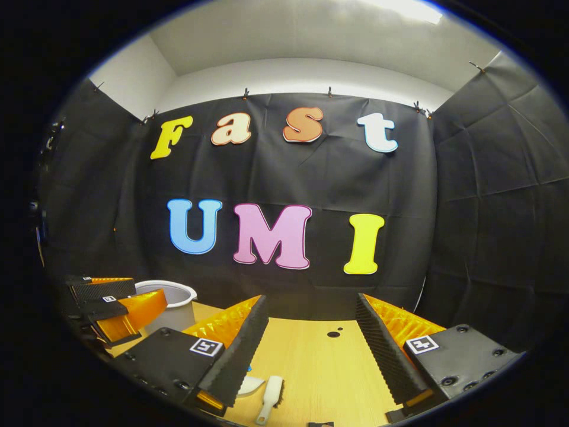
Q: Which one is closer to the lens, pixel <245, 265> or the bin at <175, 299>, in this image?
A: The bin at <175, 299>
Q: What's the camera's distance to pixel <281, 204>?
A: 31.3 in
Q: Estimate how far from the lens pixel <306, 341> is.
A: 22.3 in
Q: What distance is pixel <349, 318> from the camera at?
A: 29.5 in
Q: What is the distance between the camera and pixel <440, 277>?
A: 23.9 in
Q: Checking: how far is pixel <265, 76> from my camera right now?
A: 36.7 in
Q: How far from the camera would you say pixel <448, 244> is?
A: 23.6 in
